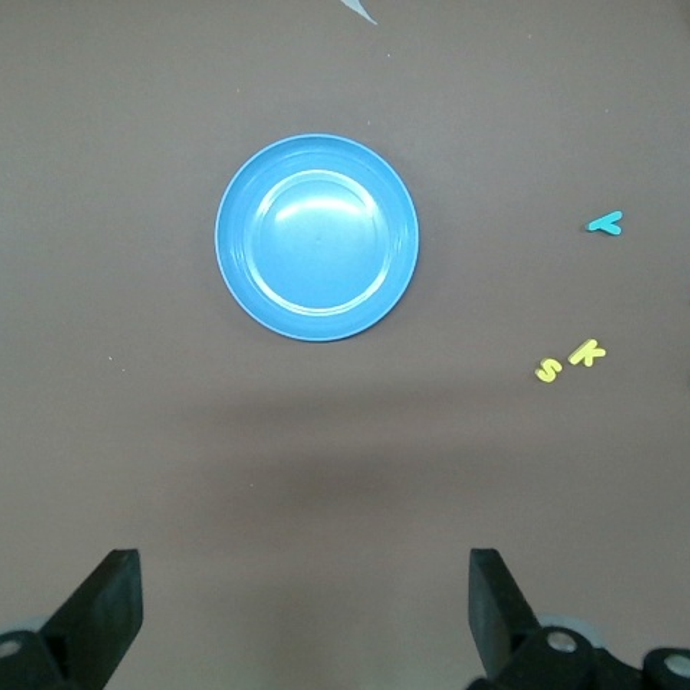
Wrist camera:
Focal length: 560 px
What's the camera's distance to the blue plate at (316, 222)? Tell me briefly.
Depth: 55.6 centimeters.
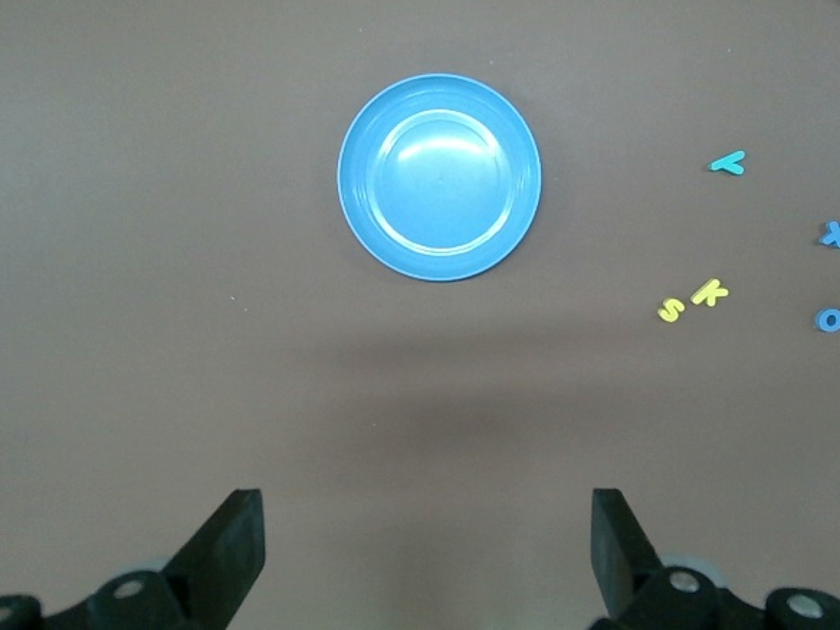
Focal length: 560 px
What's the camera's distance to the blue plate at (439, 161)? Tell me briefly.
Depth: 55.6 centimeters.
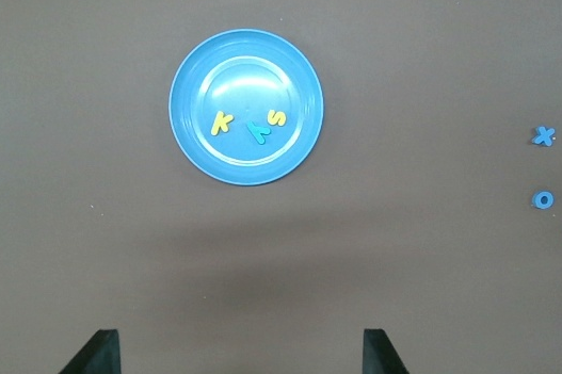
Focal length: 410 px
What's the camera's distance to the blue plate at (245, 102)? Tell me briefly.
Depth: 54.6 centimeters.
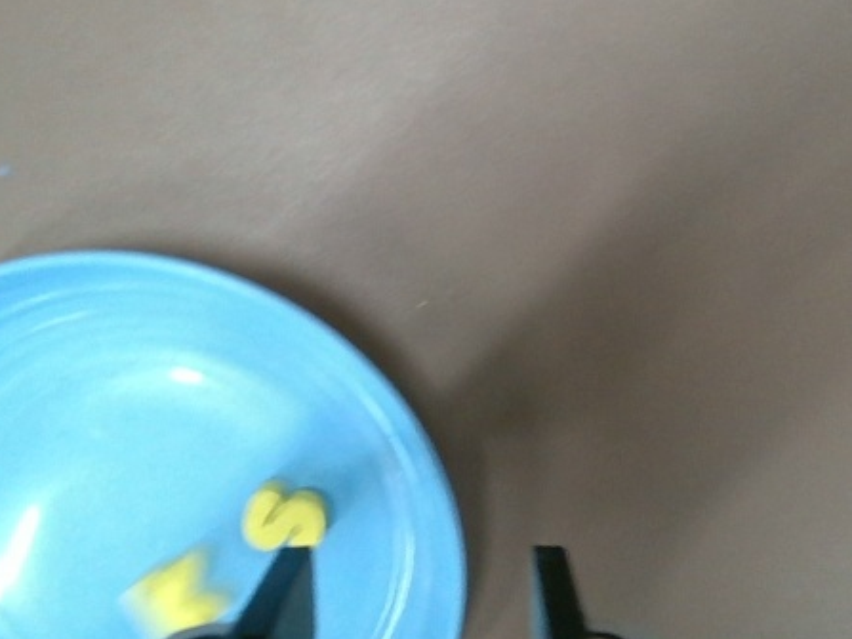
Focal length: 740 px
What's the camera's distance to the blue plate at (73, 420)? Tell me briefly.
Depth: 22.5 centimeters.
